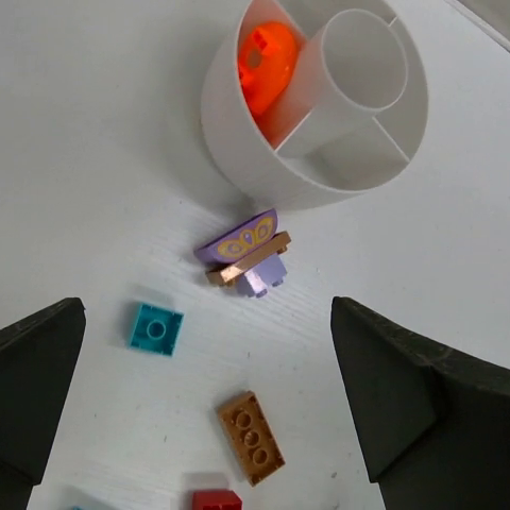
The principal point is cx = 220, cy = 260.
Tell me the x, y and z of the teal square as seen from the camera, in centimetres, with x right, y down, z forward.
(-4.6, 4.7, 29.1)
